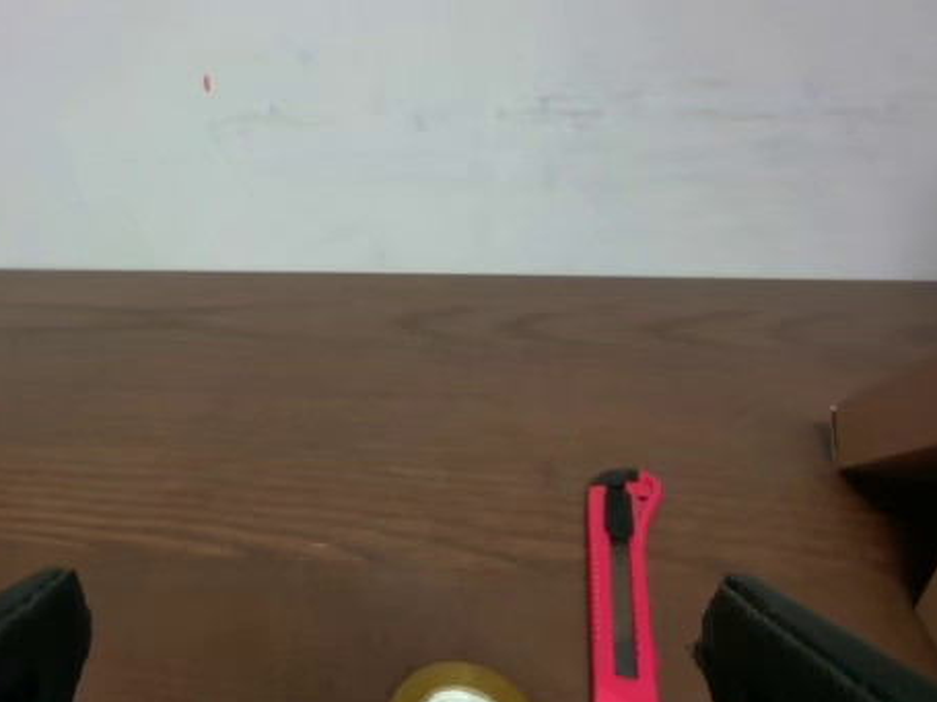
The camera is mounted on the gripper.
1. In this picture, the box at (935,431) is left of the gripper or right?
right
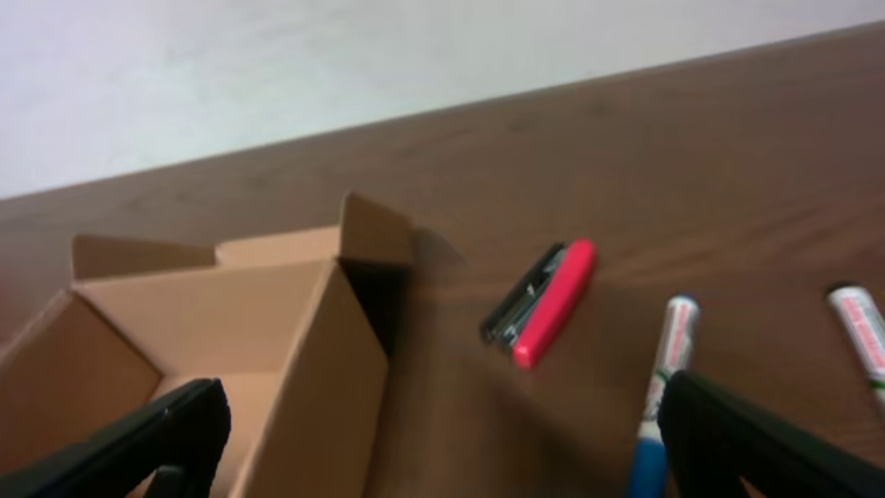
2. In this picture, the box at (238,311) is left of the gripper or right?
left
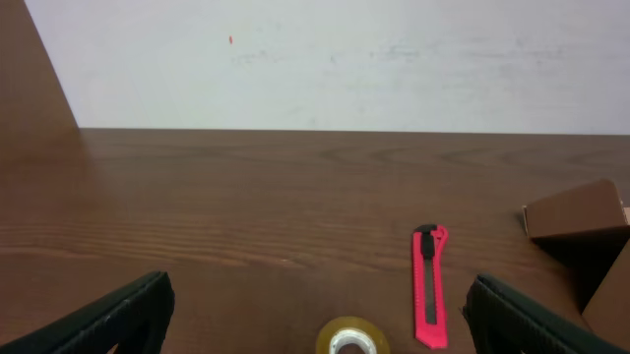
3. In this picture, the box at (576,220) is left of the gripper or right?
right
